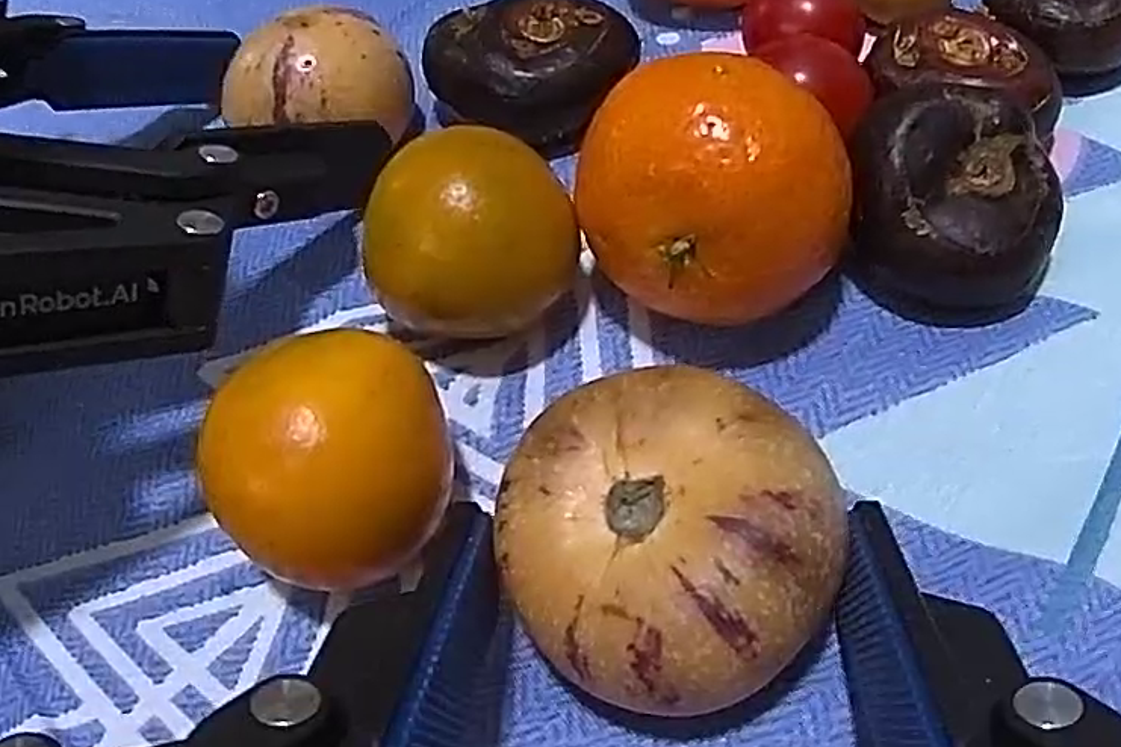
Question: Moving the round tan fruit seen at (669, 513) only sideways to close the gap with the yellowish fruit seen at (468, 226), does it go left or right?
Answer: left

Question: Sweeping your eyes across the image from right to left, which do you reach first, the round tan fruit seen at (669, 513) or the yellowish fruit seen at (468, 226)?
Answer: the round tan fruit

